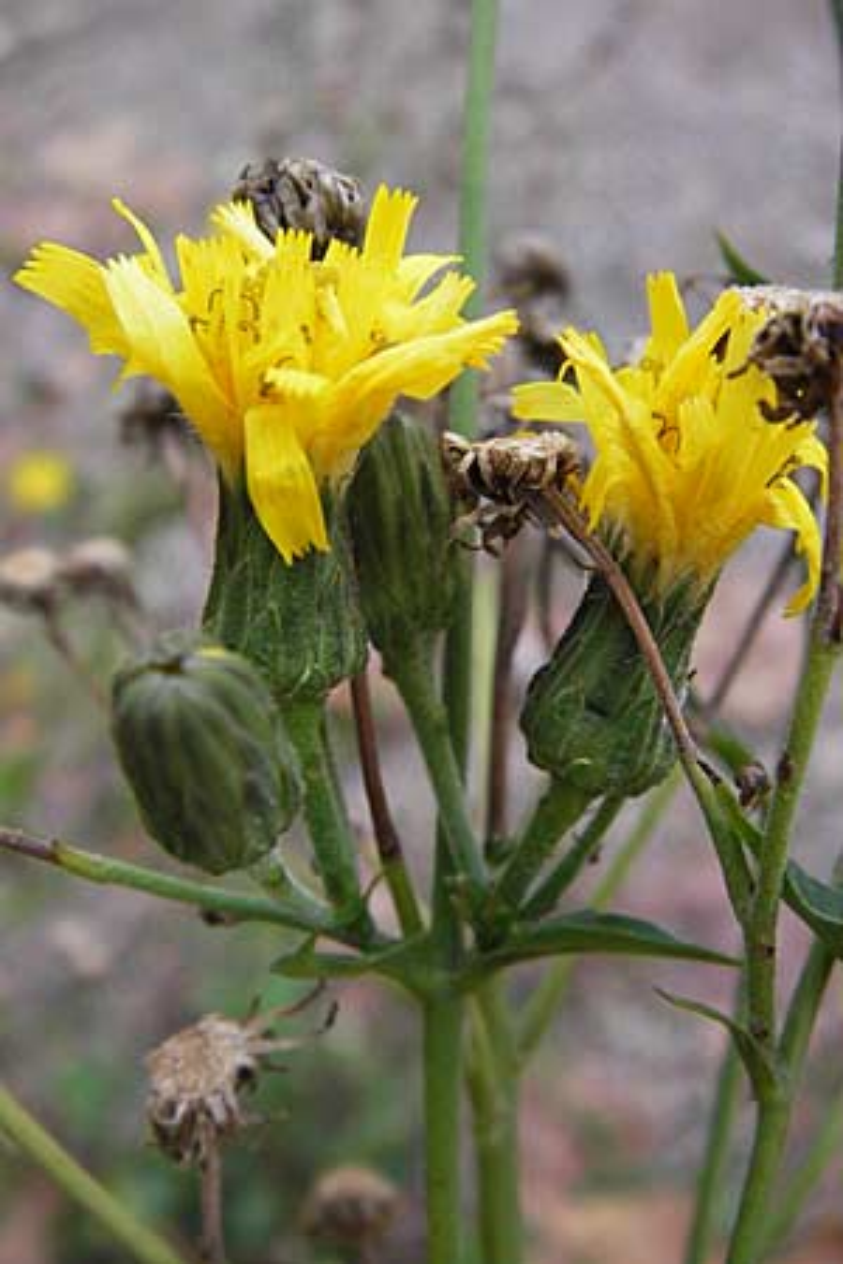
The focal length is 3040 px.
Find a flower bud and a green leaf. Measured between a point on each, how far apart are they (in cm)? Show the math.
Flower bud: at (403, 535), depth ≈ 15.6 cm
Green leaf: at (597, 942), depth ≈ 15.2 cm
Difference in the image plane ≈ 2.3 cm
Depth difference = 15.6 − 15.2 = 0.4 cm
Total distance = √(difference in the image plane² + depth difference²) = √(2.3² + 0.4²) = 2.3 cm
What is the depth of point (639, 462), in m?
0.14
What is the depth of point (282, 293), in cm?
14.4
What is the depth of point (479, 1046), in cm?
18.0
